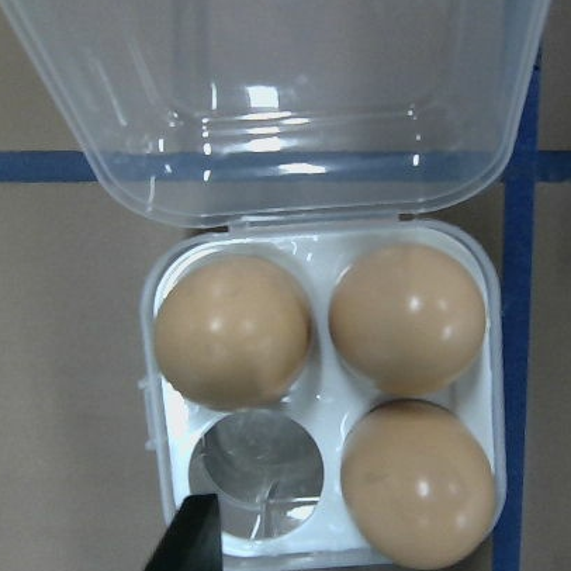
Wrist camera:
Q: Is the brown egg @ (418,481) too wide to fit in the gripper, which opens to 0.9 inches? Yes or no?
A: Yes
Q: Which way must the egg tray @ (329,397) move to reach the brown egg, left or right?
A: right
